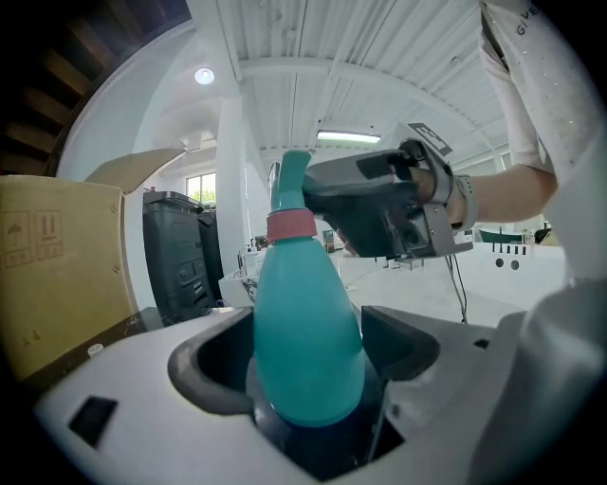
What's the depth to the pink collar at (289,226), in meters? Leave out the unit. 0.10
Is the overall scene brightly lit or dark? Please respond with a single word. Bright
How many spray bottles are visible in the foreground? One spray bottle
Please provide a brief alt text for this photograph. Teal spray bottle before a gripper
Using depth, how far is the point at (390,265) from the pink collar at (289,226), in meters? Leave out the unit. 3.62
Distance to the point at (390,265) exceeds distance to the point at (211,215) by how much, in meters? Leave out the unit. 1.81
